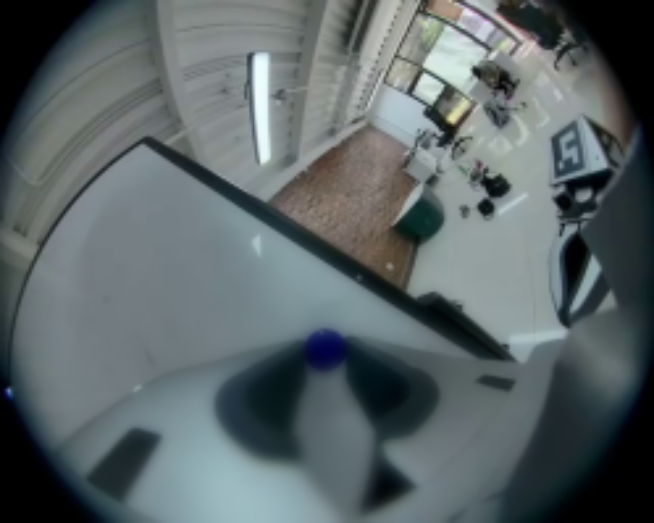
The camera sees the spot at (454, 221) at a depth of 2.16 m.
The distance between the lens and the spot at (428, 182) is 3.78 m.
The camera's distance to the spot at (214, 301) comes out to 0.14 m.
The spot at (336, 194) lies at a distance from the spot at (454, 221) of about 2.23 m.
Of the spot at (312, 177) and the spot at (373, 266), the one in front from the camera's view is the spot at (373, 266).
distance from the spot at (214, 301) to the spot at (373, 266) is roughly 2.61 m
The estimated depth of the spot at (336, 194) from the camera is 2.99 m.
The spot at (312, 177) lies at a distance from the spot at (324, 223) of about 1.18 m.
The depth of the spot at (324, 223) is 2.69 m.
